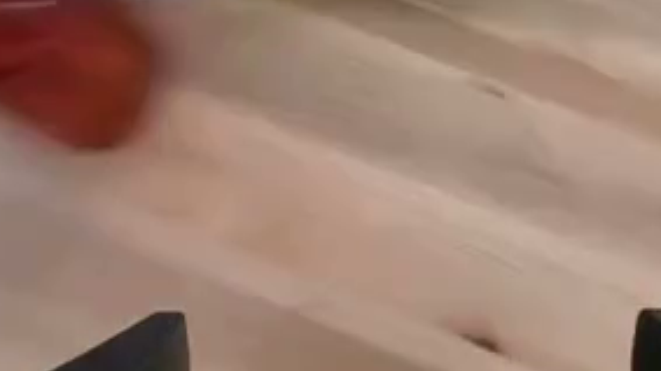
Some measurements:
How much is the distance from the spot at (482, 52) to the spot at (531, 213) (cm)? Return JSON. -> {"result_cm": 6.1}
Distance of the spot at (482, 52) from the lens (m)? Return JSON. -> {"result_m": 0.277}
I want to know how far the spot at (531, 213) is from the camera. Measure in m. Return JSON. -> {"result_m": 0.267}
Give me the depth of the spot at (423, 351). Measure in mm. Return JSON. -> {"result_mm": 262}
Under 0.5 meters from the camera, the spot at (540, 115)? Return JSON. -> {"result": true}
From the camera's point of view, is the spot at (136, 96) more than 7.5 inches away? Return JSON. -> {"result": true}
